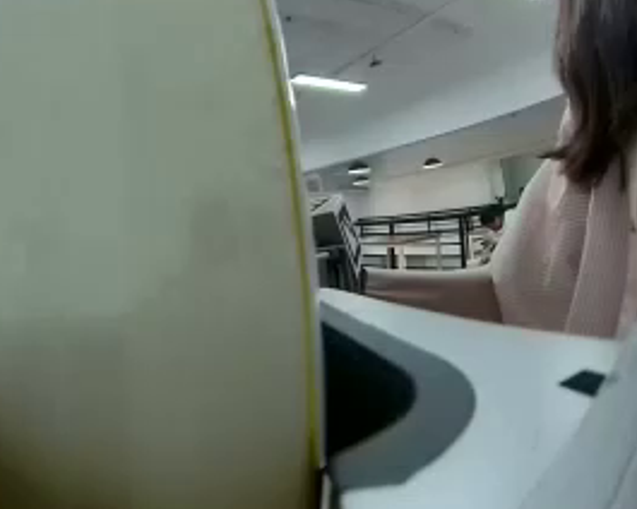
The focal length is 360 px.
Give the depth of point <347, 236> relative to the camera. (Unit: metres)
0.359 metres

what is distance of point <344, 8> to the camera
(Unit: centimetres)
356.2 centimetres

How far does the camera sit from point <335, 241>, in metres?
0.347 metres

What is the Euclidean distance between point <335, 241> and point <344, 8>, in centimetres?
415.7 centimetres

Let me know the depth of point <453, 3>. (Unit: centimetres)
386.1 centimetres

